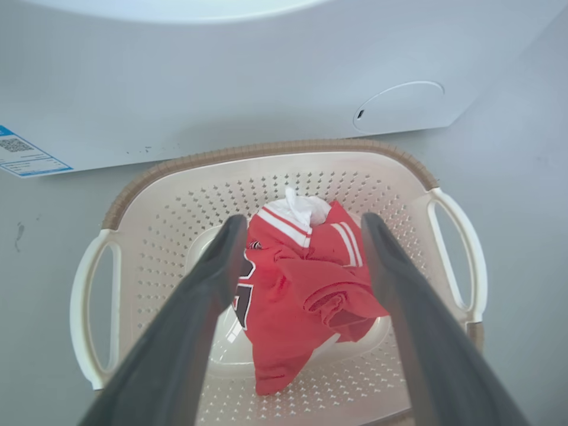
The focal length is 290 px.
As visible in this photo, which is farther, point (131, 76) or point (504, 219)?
point (504, 219)

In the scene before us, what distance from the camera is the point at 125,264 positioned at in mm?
271

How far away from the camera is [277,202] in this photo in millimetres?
349

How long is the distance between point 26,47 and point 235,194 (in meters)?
0.205

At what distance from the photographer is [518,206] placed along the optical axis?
0.409 metres

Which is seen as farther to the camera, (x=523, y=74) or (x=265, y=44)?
(x=523, y=74)

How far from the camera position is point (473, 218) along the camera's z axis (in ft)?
1.331

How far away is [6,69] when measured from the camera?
228 millimetres

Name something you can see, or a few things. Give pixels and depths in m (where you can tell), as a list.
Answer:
- red clothes [300, 296]
- basket [265, 149]: 0.272 m

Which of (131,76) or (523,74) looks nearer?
(131,76)

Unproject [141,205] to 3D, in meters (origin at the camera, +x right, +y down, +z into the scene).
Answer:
(-0.130, -0.007, 0.279)

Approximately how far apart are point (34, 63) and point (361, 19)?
0.253 m

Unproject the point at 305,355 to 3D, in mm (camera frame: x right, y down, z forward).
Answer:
(21, 139, 286)

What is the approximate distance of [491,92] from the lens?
18.31 inches

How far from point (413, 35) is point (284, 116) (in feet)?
0.513

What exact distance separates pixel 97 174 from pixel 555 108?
757mm

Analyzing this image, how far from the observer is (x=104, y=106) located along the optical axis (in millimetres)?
288

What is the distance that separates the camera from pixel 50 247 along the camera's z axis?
1.346 ft
